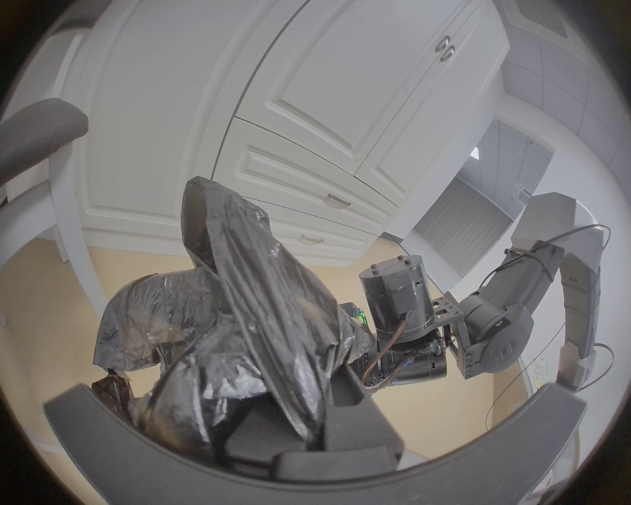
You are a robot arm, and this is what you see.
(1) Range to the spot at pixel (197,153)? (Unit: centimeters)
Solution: 30.0 cm
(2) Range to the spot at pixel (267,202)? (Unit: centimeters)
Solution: 47.5 cm
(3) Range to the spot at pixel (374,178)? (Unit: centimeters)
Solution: 57.4 cm
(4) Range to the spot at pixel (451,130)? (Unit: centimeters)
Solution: 52.1 cm
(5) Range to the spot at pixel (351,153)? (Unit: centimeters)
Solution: 46.5 cm
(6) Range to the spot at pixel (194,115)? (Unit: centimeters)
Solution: 24.1 cm
